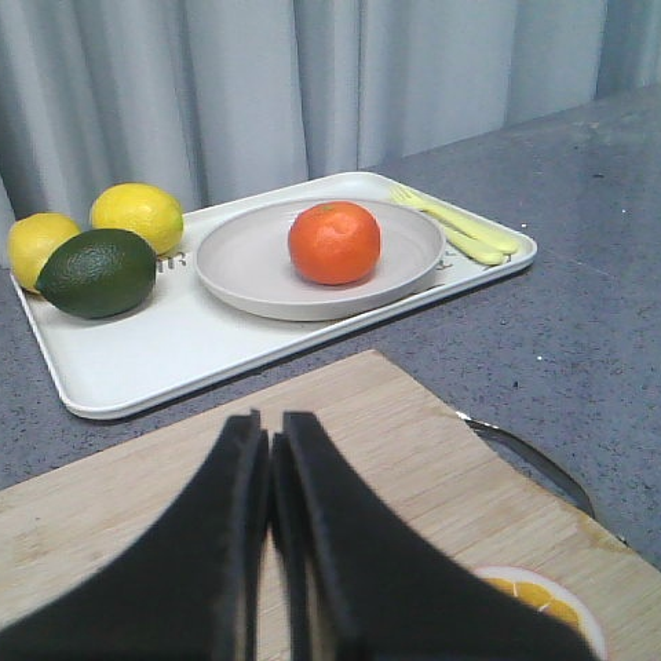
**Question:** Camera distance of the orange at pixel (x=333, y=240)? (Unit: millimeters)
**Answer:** 487 mm

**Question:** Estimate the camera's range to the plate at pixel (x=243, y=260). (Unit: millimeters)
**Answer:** 585 mm

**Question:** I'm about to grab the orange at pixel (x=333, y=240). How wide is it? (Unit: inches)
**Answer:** 2.7 in

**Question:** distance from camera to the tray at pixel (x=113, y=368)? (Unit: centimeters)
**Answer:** 45.2 cm

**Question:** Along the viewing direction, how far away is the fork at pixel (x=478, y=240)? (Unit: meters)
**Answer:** 0.558 m

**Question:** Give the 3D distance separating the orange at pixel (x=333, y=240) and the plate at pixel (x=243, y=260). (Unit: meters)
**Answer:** 0.121 m

